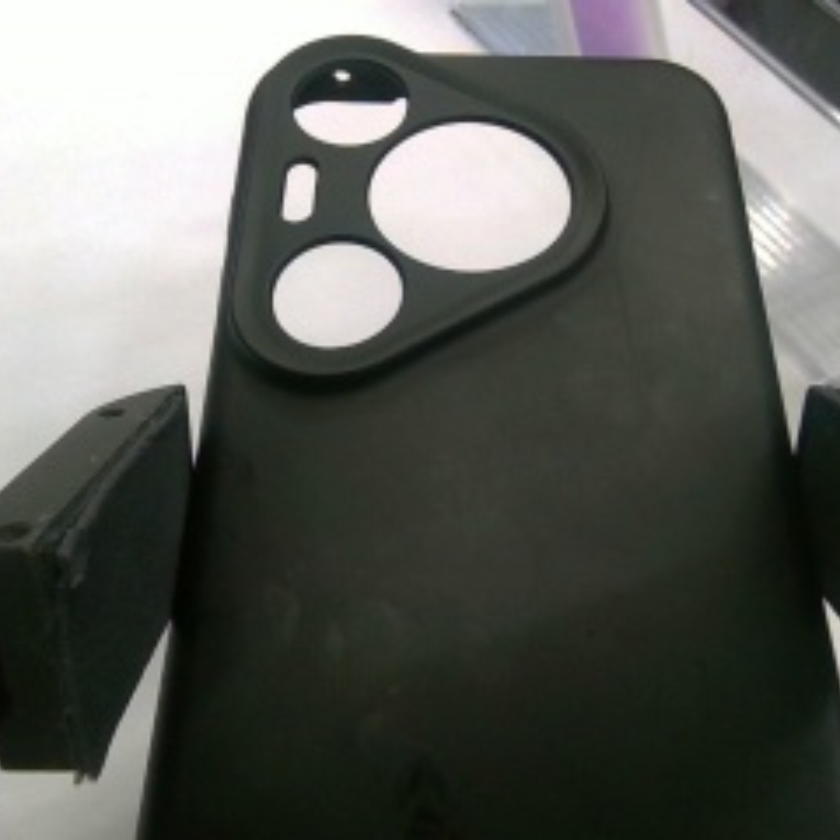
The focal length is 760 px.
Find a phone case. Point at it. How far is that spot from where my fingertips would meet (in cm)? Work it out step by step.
Where the fingertips would meet: at (481, 433), depth: about 11.2 cm
Phone case: at (502, 642), depth: about 7.7 cm
Ahead = object depth - fingertip depth = 7.7 - 11.2 = -3.5 cm
Right of the fingertips: about -0.1 cm
Down from the fingertips: about 2.1 cm
Total distance = sqrt(ahead^2 + right^2 + down^2) = sqrt((-3.5)^2 + (-0.1)^2 + 2.1^2) = 4.1 cm
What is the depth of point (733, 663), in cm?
7.6
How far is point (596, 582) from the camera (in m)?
0.079
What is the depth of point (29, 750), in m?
0.066
